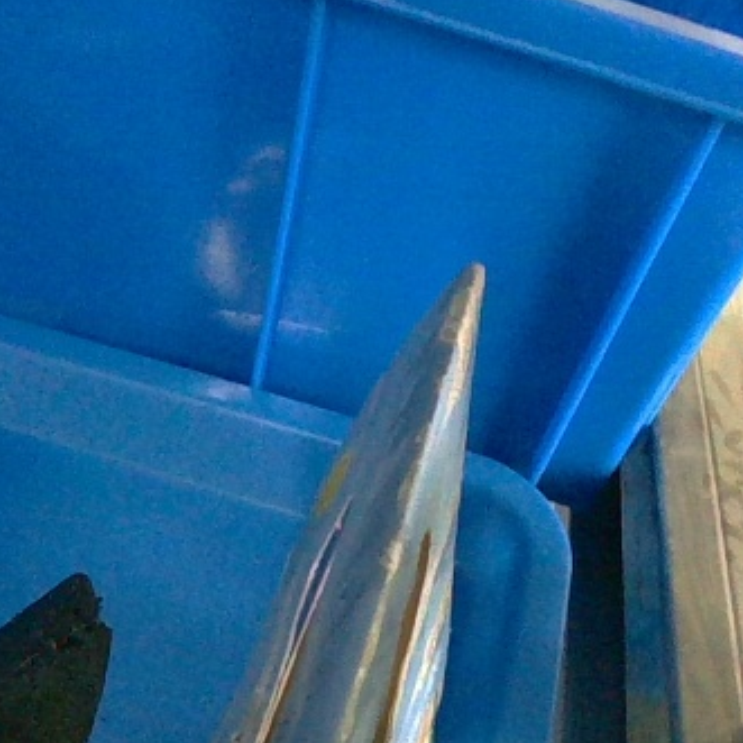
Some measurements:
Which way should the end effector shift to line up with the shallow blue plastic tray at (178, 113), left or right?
left
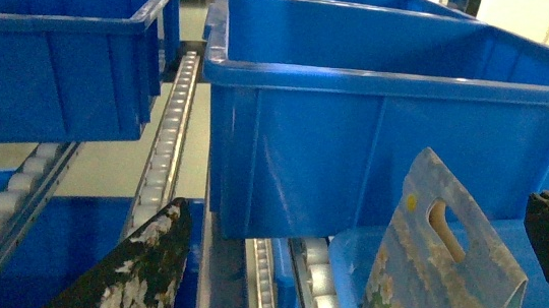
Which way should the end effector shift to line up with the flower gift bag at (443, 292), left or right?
right
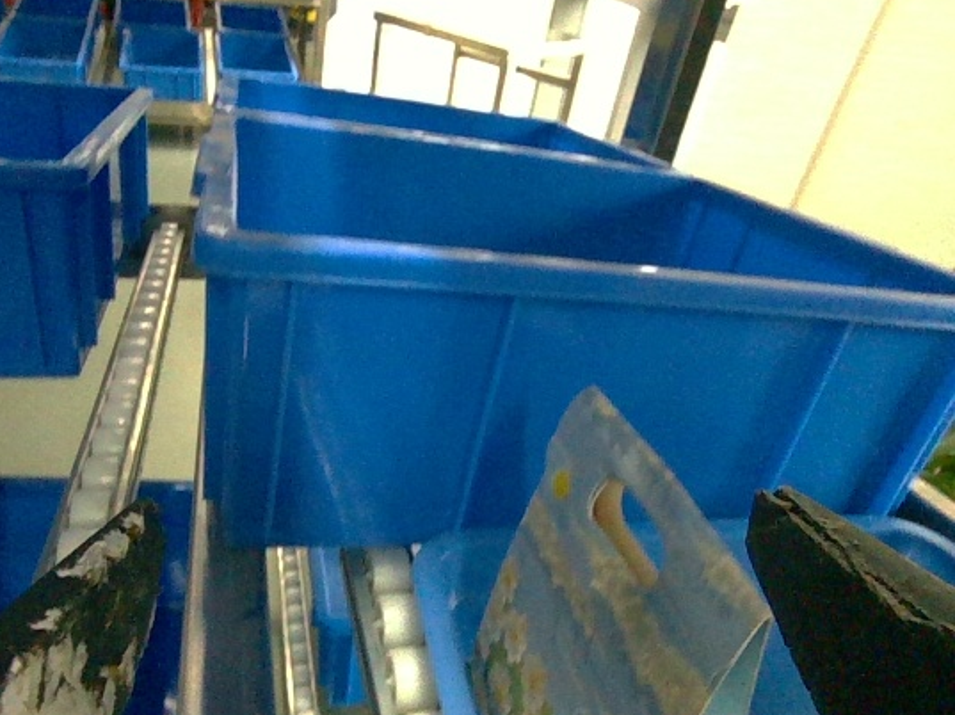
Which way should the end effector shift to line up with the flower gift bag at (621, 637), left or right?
right
